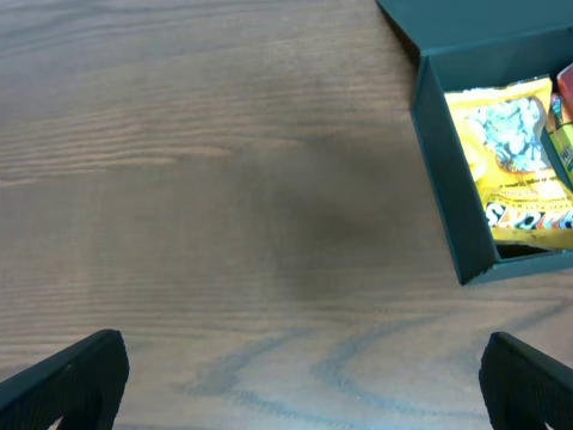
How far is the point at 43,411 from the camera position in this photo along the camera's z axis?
0.224 ft

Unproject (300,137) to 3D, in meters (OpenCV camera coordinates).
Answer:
(0.014, -0.079, 0.397)

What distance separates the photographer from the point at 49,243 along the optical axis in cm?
40.3

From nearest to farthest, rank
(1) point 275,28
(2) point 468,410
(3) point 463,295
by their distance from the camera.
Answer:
(2) point 468,410 → (3) point 463,295 → (1) point 275,28

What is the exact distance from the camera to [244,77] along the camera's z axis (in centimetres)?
43.5

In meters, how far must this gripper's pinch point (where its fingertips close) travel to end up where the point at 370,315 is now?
0.248

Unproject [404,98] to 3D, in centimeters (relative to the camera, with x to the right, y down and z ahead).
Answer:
(12.1, -12.0, 39.4)

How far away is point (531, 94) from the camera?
32.5 centimetres

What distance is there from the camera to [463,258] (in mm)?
307

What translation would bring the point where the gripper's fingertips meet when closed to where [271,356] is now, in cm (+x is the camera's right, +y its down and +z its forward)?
(-1.5, 8.6, 23.5)

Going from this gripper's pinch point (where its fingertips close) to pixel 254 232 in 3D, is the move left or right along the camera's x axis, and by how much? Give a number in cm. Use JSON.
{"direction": "left", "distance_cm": 3.2}

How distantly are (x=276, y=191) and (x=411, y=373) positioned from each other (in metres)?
0.200

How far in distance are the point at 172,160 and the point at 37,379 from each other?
0.363 m

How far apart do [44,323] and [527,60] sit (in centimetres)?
50.8

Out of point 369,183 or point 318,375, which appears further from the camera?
point 369,183

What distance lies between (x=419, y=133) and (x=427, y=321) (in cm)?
17.8

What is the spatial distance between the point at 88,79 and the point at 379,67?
1.119 feet

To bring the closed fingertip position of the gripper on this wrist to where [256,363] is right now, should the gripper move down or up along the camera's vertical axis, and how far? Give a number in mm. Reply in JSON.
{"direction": "down", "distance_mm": 92}

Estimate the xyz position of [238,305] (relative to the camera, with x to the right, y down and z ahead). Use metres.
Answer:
(-0.043, 0.081, 0.349)

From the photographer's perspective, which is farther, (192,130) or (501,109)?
(192,130)

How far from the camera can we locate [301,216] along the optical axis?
14.48 inches

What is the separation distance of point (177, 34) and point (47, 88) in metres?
0.171

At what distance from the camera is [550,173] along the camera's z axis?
0.995 feet

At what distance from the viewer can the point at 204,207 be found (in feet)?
1.272

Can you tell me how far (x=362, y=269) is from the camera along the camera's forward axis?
34.2 cm

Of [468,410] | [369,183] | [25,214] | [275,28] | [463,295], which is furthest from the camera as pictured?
[275,28]

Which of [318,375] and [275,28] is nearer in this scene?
[318,375]
